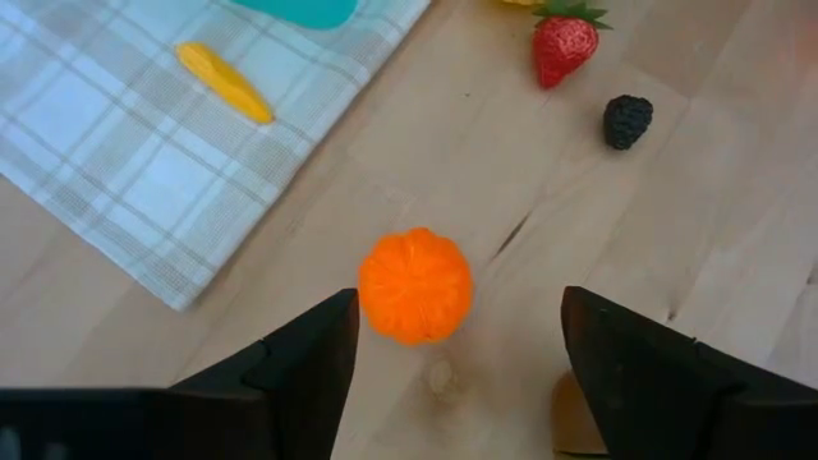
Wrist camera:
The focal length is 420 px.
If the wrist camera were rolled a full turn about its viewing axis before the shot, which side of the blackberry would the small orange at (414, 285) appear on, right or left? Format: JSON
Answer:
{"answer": "left"}
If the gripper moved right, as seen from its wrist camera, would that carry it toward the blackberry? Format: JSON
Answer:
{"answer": "yes"}
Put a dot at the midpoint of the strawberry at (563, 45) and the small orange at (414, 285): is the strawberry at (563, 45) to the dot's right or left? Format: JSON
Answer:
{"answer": "right"}
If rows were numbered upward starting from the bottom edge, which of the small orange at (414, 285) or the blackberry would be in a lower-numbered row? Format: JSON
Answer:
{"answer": "the small orange"}
